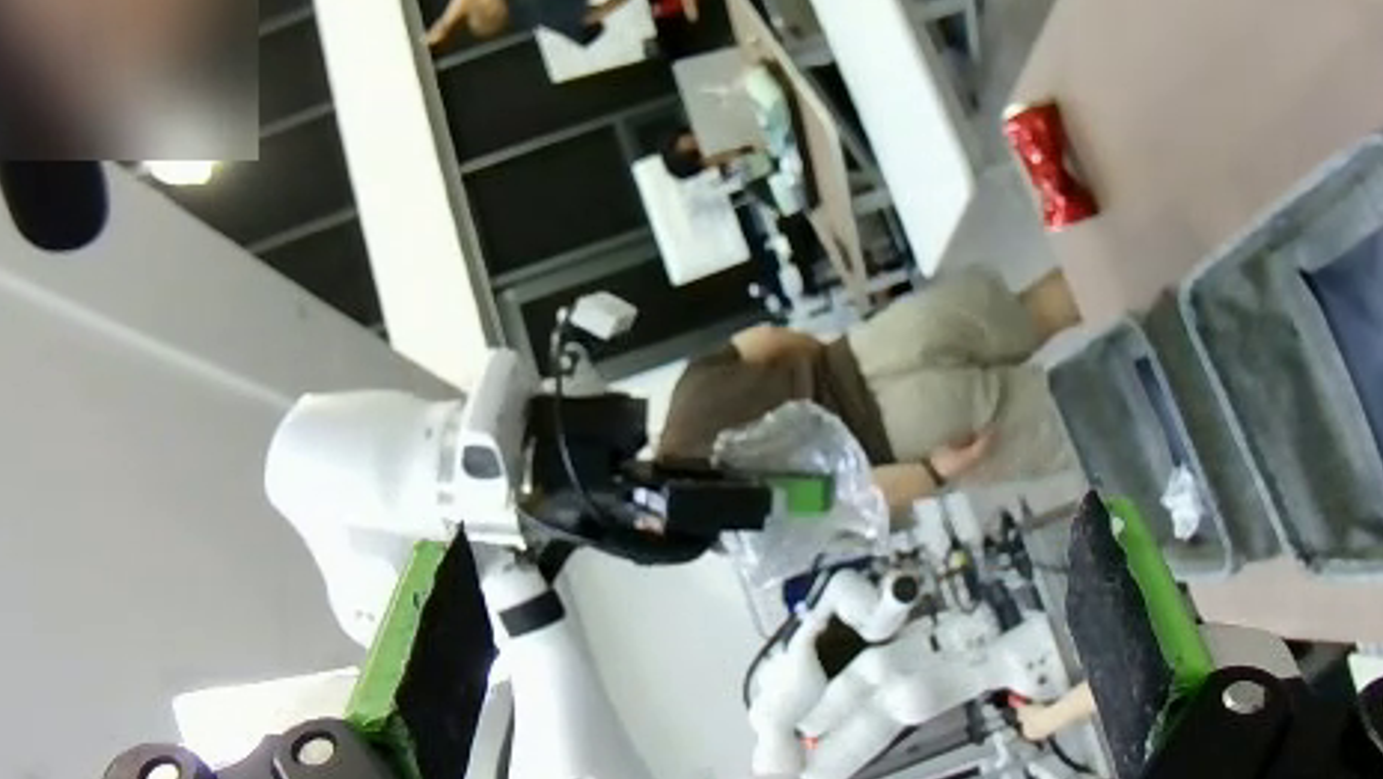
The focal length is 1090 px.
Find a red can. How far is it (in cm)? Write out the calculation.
Pixel: (1033, 126)
Endpoints: (1025, 104), (1071, 220)
Apparent size = √((1071 − 1025)² + (220 − 104)²) = 125 px
Actual size ≈ 11.7 cm
Depth = focal length × actual size / apparent size = 1090 × 11.7 / 125 = 102.0 cm
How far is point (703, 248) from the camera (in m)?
5.192
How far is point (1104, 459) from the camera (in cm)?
101.3
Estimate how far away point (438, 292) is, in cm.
520.4
